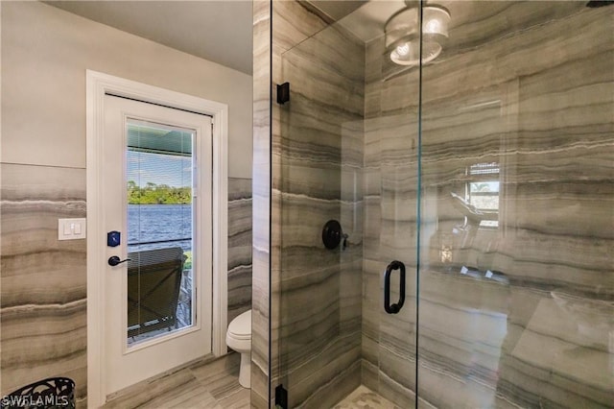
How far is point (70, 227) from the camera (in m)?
1.67
